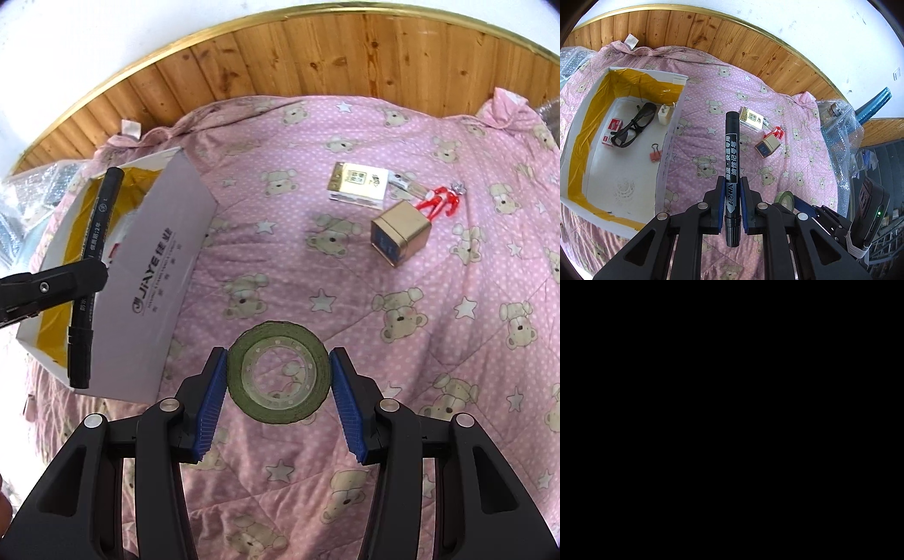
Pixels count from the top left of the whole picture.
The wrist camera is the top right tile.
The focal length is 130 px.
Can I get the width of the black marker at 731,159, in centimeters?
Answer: 1.3 cm
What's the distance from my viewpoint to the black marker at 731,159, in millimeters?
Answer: 118 mm
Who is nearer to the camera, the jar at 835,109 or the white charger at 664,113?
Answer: the white charger
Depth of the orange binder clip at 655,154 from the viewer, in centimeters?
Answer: 26.4 cm
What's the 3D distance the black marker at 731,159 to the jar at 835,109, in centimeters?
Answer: 65.1 cm
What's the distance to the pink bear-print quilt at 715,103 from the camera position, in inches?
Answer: 15.6 in
